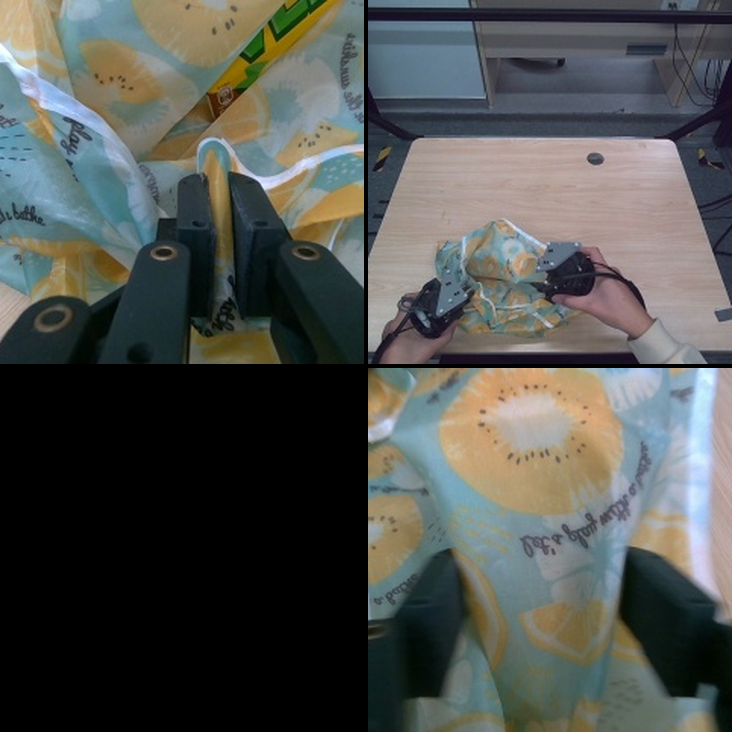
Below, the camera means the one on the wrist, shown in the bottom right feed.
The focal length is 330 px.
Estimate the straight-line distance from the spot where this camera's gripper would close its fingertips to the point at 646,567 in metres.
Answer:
0.04

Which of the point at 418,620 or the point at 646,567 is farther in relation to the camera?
the point at 646,567

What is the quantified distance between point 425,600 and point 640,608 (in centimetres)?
5.5

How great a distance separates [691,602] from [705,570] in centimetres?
15.4

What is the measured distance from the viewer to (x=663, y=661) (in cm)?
8.1

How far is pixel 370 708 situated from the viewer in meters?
0.04

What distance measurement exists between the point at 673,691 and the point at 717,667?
1.3 cm

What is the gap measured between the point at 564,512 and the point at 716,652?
4.7 cm

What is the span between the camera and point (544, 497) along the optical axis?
0.09 meters

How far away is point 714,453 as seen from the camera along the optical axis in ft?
0.88

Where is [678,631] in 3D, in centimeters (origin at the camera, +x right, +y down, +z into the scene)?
(2.7, 1.8, 7.4)

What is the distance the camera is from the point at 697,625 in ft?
0.24

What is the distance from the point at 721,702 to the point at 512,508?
0.205ft

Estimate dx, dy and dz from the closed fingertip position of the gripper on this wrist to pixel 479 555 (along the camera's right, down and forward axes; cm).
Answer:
(-1.6, -0.5, -2.4)

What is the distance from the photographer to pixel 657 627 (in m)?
0.08

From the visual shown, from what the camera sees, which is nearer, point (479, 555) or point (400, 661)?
point (400, 661)

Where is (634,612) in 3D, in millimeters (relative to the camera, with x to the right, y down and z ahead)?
(23, 17, 93)

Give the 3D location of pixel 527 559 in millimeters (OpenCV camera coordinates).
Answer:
(-6, 3, 90)

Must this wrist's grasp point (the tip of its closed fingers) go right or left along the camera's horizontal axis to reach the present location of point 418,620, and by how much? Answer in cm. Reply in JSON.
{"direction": "left", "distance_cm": 2.5}

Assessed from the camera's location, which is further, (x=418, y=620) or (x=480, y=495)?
(x=480, y=495)

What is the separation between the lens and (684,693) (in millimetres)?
78

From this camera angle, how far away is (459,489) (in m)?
0.09

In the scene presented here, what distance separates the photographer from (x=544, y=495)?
87mm
